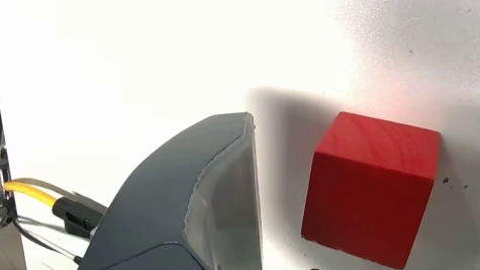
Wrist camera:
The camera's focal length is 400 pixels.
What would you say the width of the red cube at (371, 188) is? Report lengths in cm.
4 cm
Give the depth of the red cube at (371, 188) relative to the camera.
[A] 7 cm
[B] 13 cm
B
